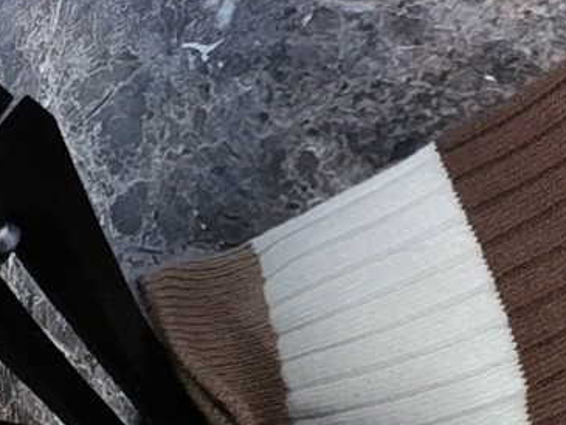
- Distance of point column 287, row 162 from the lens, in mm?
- 117 mm
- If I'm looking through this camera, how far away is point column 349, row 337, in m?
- 0.093 m
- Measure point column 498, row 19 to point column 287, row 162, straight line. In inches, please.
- 2.1 in
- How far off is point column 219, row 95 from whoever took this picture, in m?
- 0.137 m
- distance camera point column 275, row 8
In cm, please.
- 13.3 cm
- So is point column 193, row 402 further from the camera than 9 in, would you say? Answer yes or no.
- no
